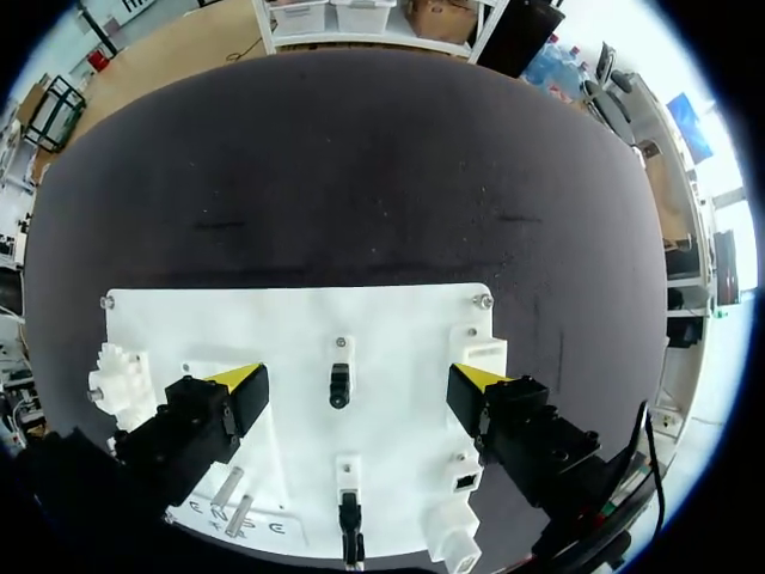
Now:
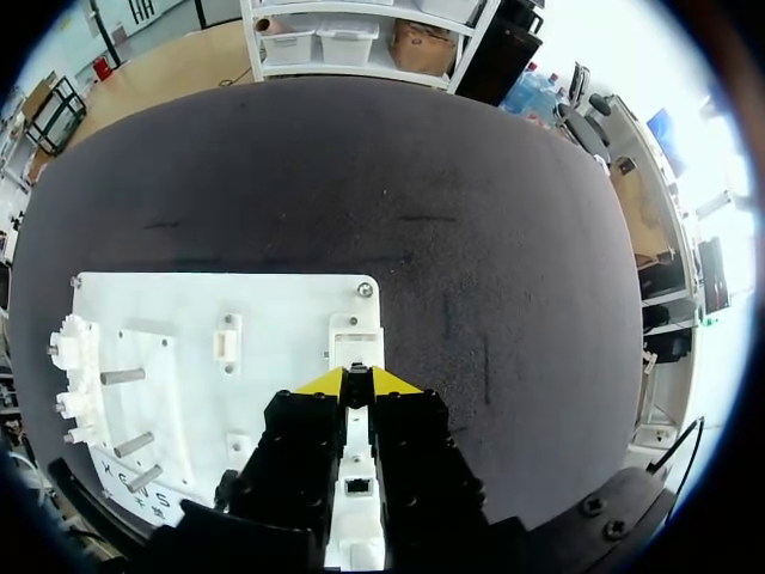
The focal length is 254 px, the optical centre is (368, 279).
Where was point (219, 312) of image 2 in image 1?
[323, 334]
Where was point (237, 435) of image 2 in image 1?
[348, 456]
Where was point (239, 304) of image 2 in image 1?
[347, 323]
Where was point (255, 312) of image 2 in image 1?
[367, 331]
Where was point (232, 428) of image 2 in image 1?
[342, 450]
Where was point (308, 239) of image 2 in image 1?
[416, 243]
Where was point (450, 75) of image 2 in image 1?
[471, 44]
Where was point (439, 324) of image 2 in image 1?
[532, 325]
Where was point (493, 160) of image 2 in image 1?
[563, 156]
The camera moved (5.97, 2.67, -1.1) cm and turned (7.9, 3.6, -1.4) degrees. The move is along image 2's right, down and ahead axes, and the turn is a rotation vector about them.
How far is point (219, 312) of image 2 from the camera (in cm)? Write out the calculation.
Same point in image 1: (323, 334)
Lens distortion: too large to triangulate
Depth: about 14.0 cm
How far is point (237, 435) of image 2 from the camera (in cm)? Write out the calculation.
Same point in image 1: (348, 456)
Lens distortion: too large to triangulate
Depth: about 12.4 cm
